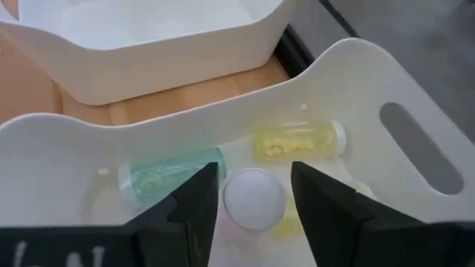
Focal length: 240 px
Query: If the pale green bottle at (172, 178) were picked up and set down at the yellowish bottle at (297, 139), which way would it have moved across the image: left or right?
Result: Right
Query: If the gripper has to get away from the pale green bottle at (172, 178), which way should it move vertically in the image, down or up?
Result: Up
